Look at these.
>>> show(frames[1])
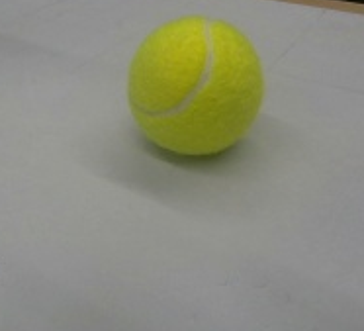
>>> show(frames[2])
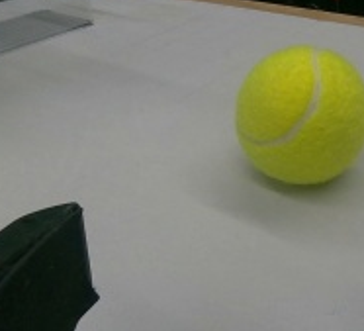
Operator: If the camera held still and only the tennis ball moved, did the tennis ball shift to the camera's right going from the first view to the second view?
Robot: yes
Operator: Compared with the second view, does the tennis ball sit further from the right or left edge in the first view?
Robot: right
